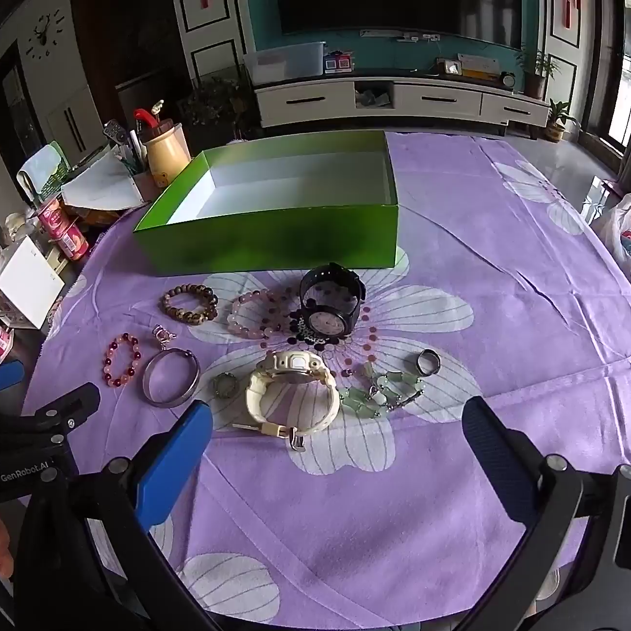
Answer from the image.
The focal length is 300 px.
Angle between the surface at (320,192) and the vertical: 89 degrees
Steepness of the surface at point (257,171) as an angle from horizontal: 89 degrees
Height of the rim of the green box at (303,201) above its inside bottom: 0.07 meters
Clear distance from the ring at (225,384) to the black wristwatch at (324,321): 0.07 meters
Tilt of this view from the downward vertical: 37 degrees
